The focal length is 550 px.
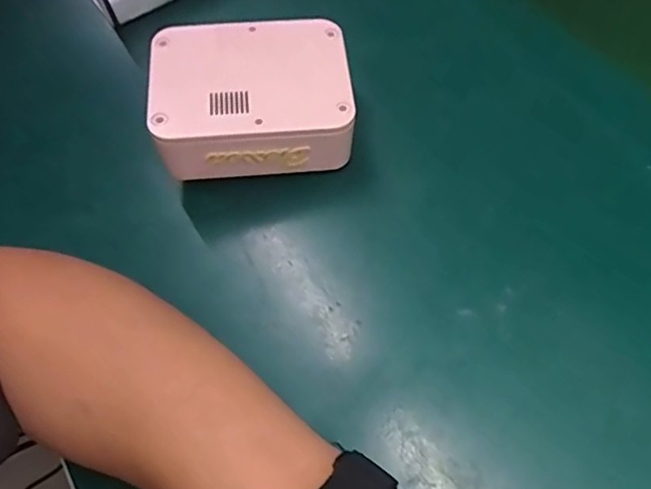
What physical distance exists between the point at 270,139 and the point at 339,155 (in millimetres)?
55

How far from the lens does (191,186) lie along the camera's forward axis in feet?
1.254

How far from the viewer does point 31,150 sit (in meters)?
0.411

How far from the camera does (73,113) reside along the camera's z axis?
1.299 feet

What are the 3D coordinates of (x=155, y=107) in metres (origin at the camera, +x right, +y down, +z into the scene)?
(-0.105, -0.085, 0.346)

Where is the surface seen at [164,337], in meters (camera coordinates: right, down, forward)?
(-0.074, 0.043, 0.254)

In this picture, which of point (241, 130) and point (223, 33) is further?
point (223, 33)

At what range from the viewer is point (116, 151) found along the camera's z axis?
0.505 meters

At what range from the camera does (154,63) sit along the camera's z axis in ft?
1.187

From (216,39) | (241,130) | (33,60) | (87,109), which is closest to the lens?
(33,60)

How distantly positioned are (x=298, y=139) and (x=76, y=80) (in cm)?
14.8

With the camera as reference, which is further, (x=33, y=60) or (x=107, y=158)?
(x=107, y=158)

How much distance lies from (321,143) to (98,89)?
17.5 centimetres

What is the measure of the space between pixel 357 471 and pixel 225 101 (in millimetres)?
230

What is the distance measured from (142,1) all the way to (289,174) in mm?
204

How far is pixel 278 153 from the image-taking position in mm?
351

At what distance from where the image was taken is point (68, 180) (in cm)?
49.0

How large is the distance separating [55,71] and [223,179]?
114mm

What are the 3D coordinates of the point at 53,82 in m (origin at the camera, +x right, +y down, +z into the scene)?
(-0.159, -0.095, 0.328)

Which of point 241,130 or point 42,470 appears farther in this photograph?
point 42,470

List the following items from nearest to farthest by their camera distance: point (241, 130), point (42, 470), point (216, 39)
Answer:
1. point (241, 130)
2. point (216, 39)
3. point (42, 470)

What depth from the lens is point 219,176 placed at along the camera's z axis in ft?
1.207

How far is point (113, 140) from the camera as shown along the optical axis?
19.20 inches
